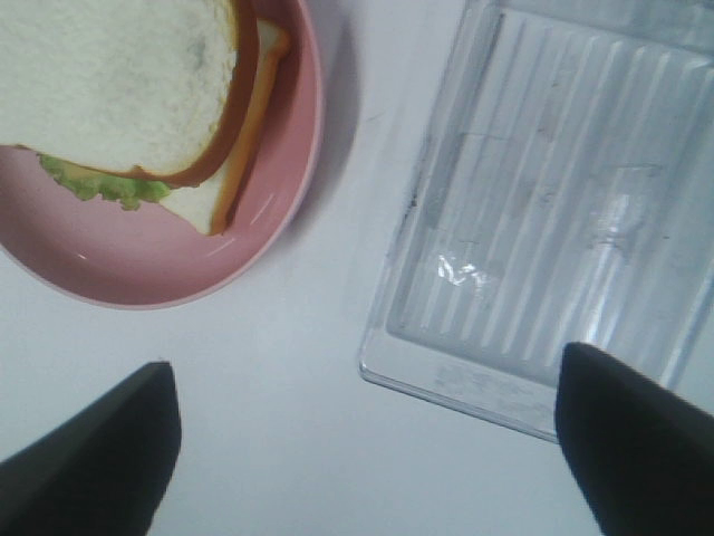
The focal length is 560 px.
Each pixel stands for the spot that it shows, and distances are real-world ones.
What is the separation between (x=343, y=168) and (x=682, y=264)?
17.3 cm

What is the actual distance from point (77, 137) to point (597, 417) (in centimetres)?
24.0

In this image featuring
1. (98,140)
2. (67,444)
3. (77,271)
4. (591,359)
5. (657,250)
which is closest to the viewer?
(67,444)

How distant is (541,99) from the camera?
0.884 ft

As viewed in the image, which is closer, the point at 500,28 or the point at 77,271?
the point at 500,28

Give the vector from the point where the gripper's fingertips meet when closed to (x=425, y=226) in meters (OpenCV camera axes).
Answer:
(0.035, -0.043, 0.168)

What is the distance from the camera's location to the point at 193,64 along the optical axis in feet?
0.78

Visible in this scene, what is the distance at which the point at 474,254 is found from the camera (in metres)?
0.29

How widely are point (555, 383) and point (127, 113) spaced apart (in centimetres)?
24.5

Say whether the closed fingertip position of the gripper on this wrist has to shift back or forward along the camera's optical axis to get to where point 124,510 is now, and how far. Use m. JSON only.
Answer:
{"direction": "back", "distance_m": 0.027}

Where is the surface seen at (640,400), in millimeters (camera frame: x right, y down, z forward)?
(47, 25, 93)

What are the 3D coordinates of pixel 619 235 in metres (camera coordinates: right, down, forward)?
(0.128, -0.006, 0.274)

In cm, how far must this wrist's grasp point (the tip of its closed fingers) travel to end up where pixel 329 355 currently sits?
19.2

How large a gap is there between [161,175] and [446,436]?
0.656 feet

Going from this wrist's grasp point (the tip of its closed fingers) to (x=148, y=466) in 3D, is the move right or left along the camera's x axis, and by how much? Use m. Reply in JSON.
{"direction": "left", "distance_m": 0.038}

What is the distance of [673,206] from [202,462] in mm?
291

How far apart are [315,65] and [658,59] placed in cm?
15.7

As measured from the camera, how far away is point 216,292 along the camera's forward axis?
0.32m

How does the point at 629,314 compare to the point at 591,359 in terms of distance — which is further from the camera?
the point at 629,314

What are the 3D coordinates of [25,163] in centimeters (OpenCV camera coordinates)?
(-18.3, -4.7, 31.1)

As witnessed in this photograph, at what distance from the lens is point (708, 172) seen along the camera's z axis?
263 mm

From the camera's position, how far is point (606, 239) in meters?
0.28

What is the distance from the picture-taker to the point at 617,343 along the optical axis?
283mm

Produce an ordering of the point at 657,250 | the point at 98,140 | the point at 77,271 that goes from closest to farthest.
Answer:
1. the point at 98,140
2. the point at 657,250
3. the point at 77,271

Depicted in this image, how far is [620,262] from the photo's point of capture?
276 mm

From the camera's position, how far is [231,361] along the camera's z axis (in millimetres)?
320

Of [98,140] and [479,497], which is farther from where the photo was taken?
[479,497]
